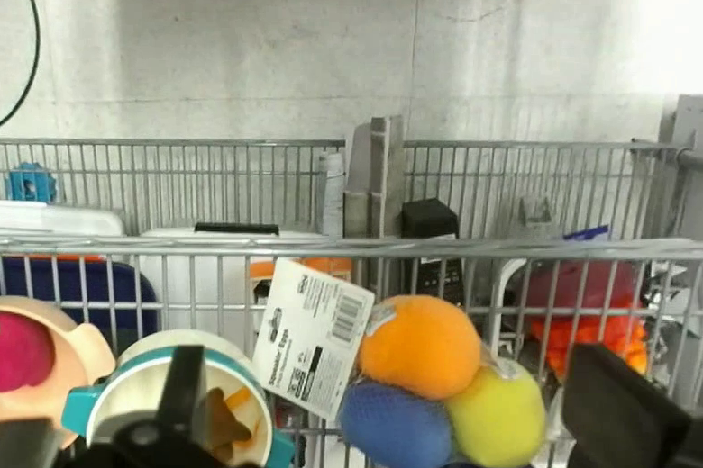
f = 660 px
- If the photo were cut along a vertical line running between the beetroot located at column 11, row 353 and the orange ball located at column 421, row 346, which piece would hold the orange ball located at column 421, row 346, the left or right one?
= right
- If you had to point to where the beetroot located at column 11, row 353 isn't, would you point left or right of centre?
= right
